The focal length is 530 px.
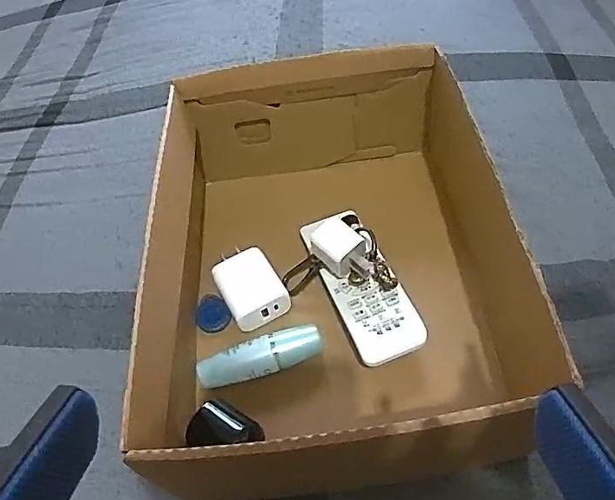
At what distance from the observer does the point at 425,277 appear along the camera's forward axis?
39.6 cm

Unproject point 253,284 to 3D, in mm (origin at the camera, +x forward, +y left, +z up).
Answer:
(377, 39, -24)

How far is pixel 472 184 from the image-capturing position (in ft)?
1.17

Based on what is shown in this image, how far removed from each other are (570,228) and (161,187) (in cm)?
32.3

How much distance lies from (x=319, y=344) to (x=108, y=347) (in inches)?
6.46

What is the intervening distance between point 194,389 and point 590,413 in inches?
11.66

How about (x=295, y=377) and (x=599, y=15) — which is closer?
(x=295, y=377)

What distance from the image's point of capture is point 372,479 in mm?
282

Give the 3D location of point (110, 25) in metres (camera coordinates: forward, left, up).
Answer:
(0.691, 0.289, 0.328)

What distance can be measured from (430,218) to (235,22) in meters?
0.40

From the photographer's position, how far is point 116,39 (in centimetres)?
66.7

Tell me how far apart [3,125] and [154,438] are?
0.51 metres

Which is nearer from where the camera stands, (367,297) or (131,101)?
(367,297)

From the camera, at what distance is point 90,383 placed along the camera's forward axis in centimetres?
36.4

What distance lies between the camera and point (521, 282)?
0.28 meters

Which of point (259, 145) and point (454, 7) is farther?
point (454, 7)

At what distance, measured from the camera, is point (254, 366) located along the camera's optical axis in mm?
344

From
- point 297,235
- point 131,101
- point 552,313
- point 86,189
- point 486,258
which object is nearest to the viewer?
point 552,313

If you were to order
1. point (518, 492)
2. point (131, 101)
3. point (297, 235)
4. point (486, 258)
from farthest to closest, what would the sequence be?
1. point (131, 101)
2. point (297, 235)
3. point (486, 258)
4. point (518, 492)

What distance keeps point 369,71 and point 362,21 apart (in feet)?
0.88

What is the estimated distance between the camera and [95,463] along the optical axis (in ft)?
1.05

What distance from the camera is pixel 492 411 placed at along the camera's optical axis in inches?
8.60

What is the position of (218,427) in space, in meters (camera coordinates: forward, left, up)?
(0.307, 0.054, -0.108)
